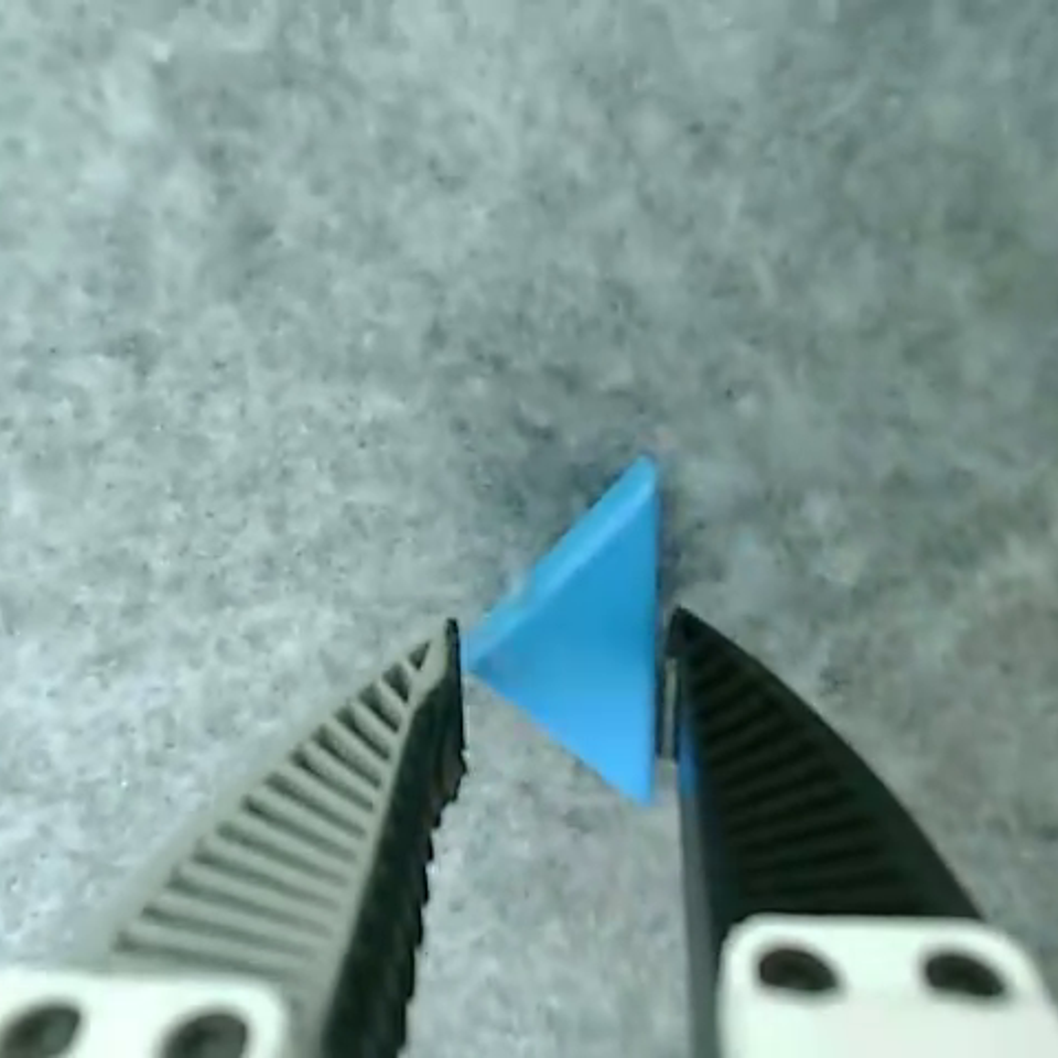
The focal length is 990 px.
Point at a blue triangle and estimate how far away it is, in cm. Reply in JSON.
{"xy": [589, 627], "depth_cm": 12.4}
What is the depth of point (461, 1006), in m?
0.158
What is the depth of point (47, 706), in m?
0.138
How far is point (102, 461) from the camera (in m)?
0.127
